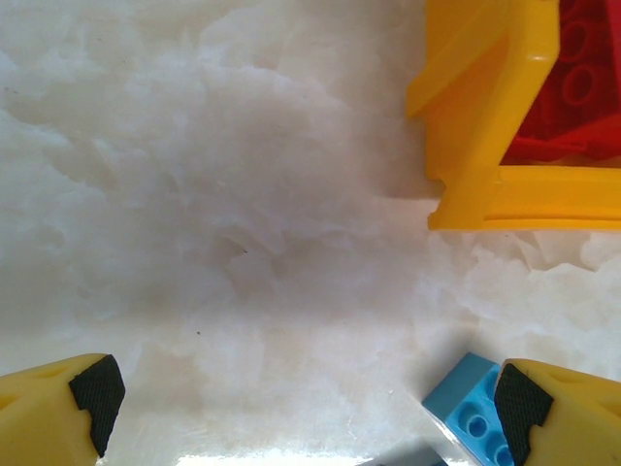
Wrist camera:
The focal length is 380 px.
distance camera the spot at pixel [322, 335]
around 0.157 m

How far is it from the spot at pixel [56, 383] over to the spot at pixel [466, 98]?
around 0.138 m

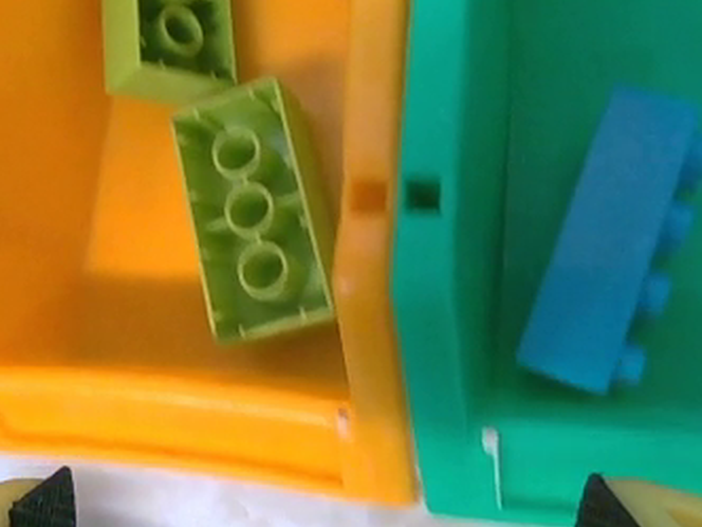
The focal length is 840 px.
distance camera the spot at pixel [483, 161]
around 0.171 m

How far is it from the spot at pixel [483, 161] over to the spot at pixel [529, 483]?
around 0.065 m

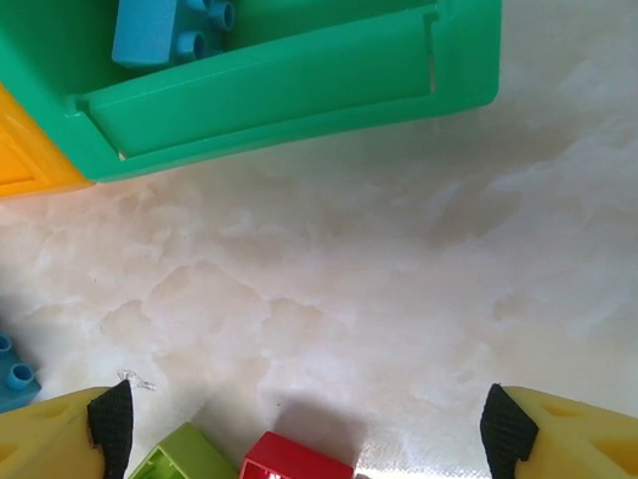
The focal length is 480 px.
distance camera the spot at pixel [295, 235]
around 0.162 m

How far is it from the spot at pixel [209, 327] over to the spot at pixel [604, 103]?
around 0.144 m

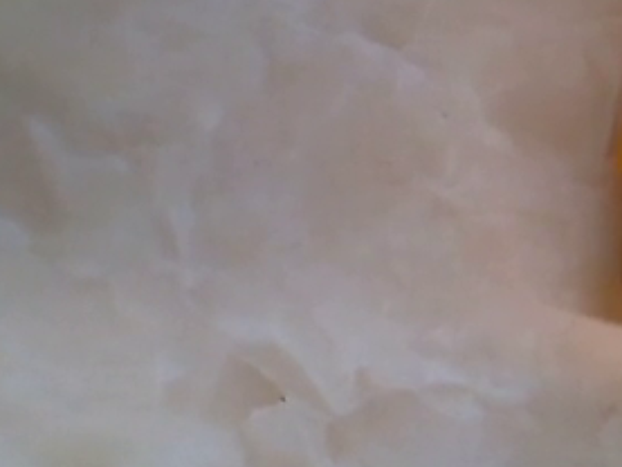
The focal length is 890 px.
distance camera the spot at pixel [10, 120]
around 0.166 m

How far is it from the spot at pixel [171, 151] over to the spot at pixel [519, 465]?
around 0.103 m

